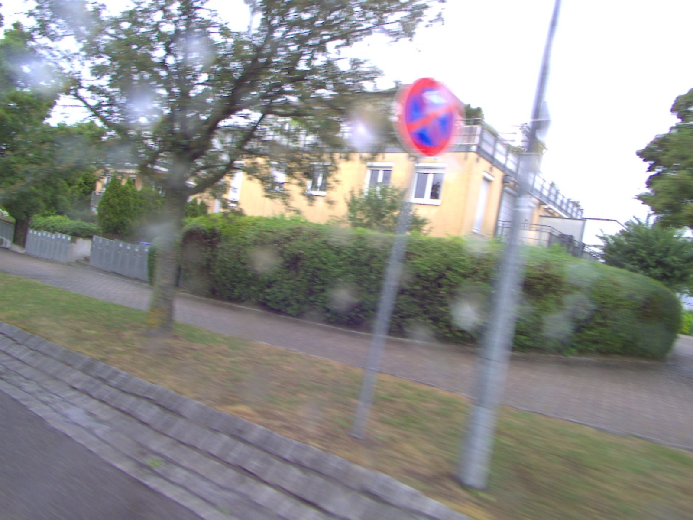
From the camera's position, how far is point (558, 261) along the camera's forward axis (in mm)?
8527

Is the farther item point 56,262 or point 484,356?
point 56,262

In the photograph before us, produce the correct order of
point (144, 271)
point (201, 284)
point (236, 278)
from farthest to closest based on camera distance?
1. point (144, 271)
2. point (201, 284)
3. point (236, 278)

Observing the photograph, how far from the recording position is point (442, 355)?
311 inches

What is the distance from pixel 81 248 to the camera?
19.2 metres

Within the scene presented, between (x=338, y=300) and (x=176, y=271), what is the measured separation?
14.5 ft

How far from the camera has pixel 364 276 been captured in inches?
368

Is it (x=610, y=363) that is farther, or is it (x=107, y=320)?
(x=610, y=363)

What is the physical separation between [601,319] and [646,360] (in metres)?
2.20

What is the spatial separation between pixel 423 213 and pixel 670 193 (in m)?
8.15

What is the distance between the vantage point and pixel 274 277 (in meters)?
10.7

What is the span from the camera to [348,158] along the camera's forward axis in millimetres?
4030

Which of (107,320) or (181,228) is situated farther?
(107,320)

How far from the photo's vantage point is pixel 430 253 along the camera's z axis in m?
8.90

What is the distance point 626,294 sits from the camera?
8425mm

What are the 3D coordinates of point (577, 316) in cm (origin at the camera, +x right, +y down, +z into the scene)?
(465, 109, 840)

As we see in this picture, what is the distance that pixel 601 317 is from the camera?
849 cm

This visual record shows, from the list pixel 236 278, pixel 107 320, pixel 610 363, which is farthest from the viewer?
pixel 236 278

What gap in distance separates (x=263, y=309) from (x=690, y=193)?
9.82 m

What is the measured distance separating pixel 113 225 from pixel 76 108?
50.7 ft

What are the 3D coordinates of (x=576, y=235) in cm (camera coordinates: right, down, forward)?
(1073, -108, 1956)

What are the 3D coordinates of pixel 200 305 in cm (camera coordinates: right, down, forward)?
(-370, 112, 1097)

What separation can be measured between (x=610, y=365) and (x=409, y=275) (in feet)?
14.1
